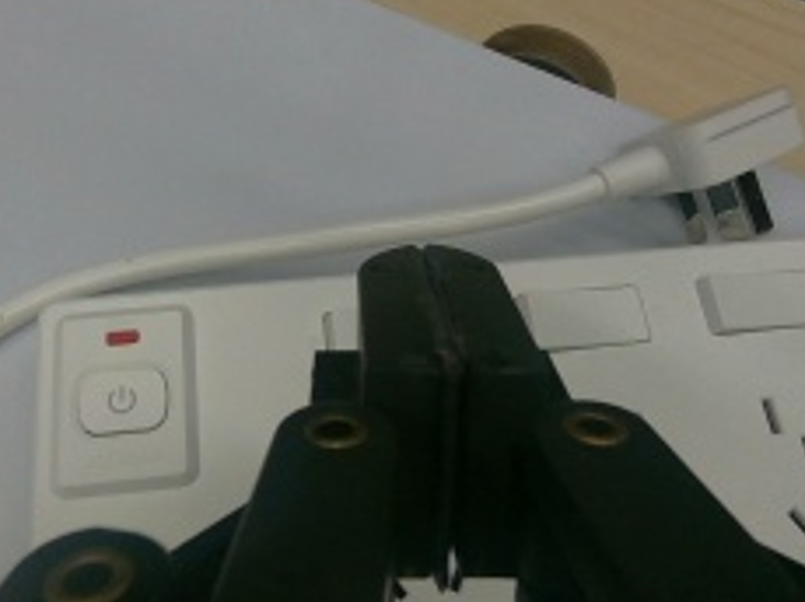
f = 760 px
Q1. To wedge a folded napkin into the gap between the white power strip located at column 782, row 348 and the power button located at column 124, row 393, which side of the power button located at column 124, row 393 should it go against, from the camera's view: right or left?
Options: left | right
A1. right

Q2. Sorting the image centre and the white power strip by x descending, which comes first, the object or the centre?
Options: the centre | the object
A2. the object

